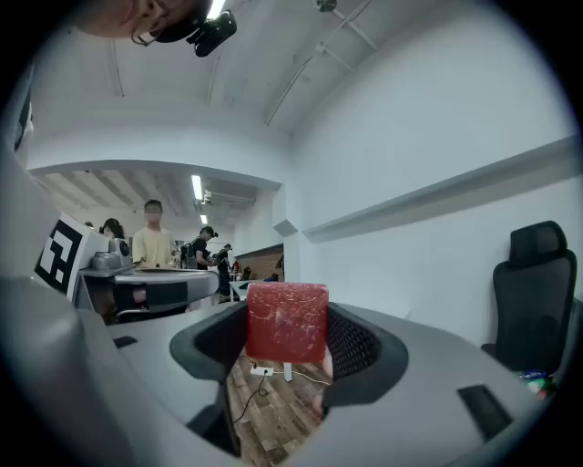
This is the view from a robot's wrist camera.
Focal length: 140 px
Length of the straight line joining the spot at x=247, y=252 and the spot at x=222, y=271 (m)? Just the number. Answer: 1.19
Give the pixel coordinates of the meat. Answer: x=287, y=322
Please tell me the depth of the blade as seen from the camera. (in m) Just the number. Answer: not in view
